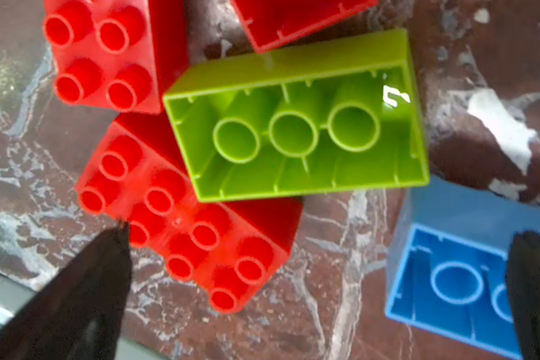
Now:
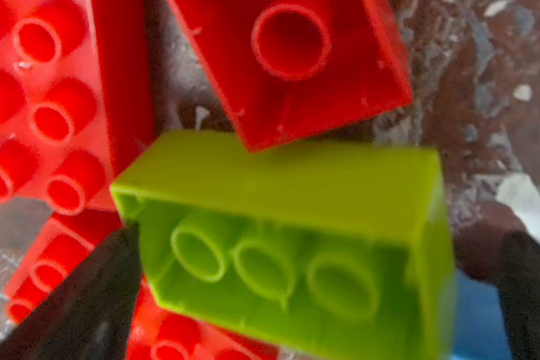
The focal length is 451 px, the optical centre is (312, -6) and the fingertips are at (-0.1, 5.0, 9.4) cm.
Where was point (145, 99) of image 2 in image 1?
[180, 37]
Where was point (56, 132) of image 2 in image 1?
[116, 44]
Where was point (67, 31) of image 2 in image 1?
out of view
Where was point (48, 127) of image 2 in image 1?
[110, 40]
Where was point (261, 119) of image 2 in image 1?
[265, 26]
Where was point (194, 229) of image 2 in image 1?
[234, 117]
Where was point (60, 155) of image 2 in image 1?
[119, 64]
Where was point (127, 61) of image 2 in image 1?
out of view
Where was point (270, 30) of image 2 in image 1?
out of view
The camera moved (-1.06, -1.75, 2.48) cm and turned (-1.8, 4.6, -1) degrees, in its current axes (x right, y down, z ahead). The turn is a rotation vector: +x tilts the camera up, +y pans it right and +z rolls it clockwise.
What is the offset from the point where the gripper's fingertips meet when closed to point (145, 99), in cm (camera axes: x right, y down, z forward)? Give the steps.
Same point in image 1: (180, 37)
Lens distortion: small
Corrected for the turn = (180, 37) rotated by (1.8, -4.6, 1) degrees = (139, 21)
Disparity in y = 21 - 99 = -78 px
Pixels from centre = 21 - (-6) = 27 px
Depth = (focal length * move down - pixels from centre * move ahead) / disparity = (451 * (-1.75) - 27 * 2.48) / (-78) = (-789.25 - 66.96) / (-78) = -856.21 / (-78) = 11.0 cm
Right of the camera ~ -4.1 cm
Down from the camera ~ 2.4 cm
From the fingertips = (right, down, depth) - fingertips = (-4.1, 2.4, 11.0) - (-0.1, 5.0, 9.4) = (-4.0, -2.6, 1.6) cm
Between the fingers? no
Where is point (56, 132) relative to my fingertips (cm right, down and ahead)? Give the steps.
Same point in image 1: (116, 44)
Lens distortion: small
Corrected for the turn = (116, 44) rotated by (1.8, -4.6, 1) degrees = (71, 28)
Disparity in y = 28 - 132 = -104 px
Pixels from centre = 28 - (-6) = 34 px
Depth = (focal length * move down - pixels from centre * move ahead) / disparity = (451 * (-1.75) - 34 * 2.48) / (-104) = (-789.25 - 84.32) / (-104) = -873.57 / (-104) = 8.4 cm
Right of the camera ~ -4.8 cm
Down from the camera ~ 2.4 cm
From the fingertips = (right, down, depth) - fingertips = (-4.8, 2.4, 8.4) - (-0.1, 5.0, 9.4) = (-4.7, -2.6, -1.0) cm
Between the fingers? no
